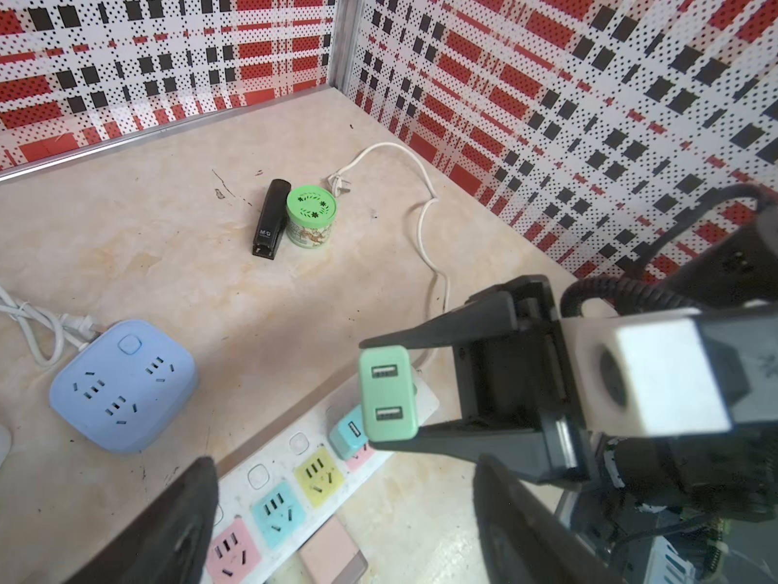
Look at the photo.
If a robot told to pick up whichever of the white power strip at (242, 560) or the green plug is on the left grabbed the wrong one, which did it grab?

the green plug

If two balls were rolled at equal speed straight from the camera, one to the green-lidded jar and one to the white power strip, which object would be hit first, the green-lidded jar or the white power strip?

the white power strip

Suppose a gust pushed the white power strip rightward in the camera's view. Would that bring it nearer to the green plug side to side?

yes

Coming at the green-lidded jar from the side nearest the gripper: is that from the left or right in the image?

right

